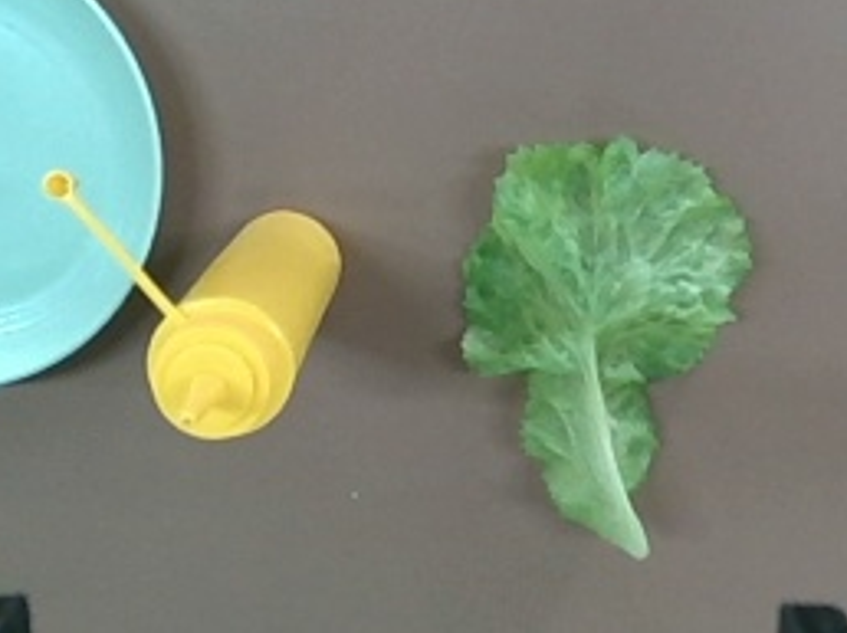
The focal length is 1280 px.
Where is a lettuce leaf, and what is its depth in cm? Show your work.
Pixel: (599, 286)
Edge pixels: (535, 464), (652, 147)
Span in the image = sqrt((652 - 535)**2 + (464 - 147)**2) = 338 px
Actual span ~ 14.3 cm
Depth = focal length * actual span / span in the image = 1280 * 14.3 / 338 = 54.2 cm
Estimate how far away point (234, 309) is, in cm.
41.0
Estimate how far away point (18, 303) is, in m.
0.55
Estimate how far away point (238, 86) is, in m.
0.54
